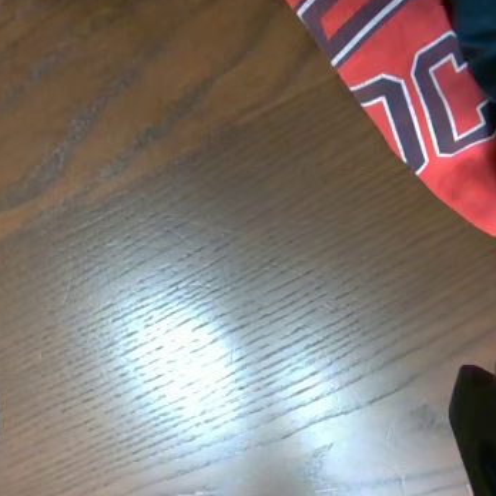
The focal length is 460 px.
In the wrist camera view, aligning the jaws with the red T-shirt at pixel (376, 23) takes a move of 6.0 centimetres right and 7.3 centimetres up.
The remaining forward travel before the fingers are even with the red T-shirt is 12.5 centimetres.
